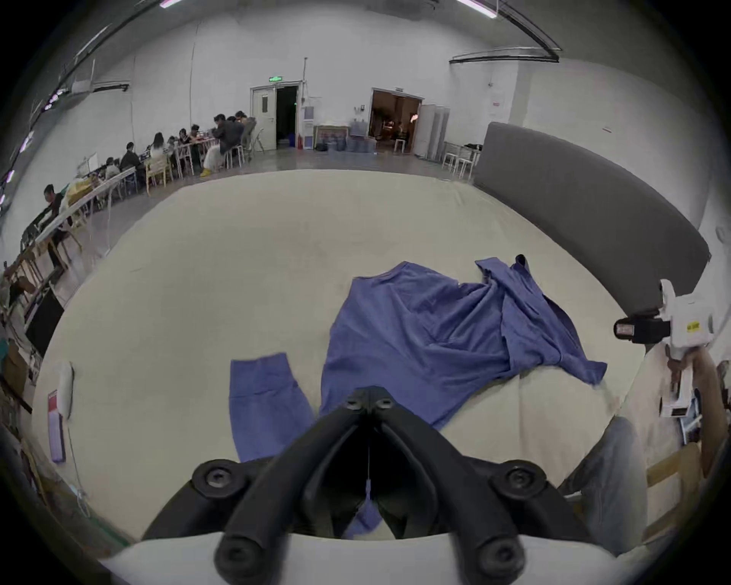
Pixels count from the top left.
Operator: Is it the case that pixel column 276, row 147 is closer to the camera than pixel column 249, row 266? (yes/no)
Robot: no
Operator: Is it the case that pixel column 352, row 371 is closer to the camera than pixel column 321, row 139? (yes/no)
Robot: yes
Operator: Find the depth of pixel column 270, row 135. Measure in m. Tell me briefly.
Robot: Looks like 4.87 m.
